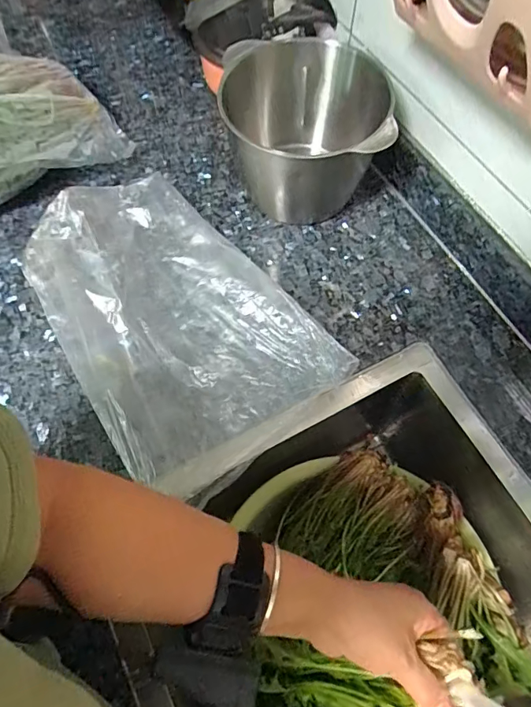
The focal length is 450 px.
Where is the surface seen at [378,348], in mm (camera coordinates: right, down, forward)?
(127, -6, 504)

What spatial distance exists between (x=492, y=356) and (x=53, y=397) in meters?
0.48

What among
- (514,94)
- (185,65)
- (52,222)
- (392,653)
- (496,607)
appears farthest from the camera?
(185,65)

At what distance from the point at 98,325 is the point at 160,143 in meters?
0.30

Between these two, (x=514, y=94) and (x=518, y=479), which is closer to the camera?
(x=514, y=94)

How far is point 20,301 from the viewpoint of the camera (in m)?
0.53

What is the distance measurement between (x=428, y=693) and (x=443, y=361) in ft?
1.00

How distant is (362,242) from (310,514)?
338 mm

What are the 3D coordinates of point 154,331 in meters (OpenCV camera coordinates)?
(-0.124, -0.024, 0.500)

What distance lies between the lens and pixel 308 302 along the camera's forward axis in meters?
0.53

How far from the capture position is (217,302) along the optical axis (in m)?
0.51

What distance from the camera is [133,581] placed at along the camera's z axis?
0.28m

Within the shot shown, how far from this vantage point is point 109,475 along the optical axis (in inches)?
11.97

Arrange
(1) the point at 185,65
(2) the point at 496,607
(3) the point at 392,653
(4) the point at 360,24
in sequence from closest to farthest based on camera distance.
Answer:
1. (3) the point at 392,653
2. (2) the point at 496,607
3. (4) the point at 360,24
4. (1) the point at 185,65

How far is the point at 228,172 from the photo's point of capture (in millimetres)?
611

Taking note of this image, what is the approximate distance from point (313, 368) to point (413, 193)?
10.75 inches

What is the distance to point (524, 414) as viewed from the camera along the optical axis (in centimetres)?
47.1

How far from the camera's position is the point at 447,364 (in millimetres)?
496

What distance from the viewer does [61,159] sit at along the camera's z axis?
55.4 cm

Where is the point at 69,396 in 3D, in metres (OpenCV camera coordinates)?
(-0.212, 0.046, 0.484)

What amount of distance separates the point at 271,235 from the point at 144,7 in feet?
1.70

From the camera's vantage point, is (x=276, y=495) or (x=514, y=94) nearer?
(x=514, y=94)

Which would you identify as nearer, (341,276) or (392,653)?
(392,653)
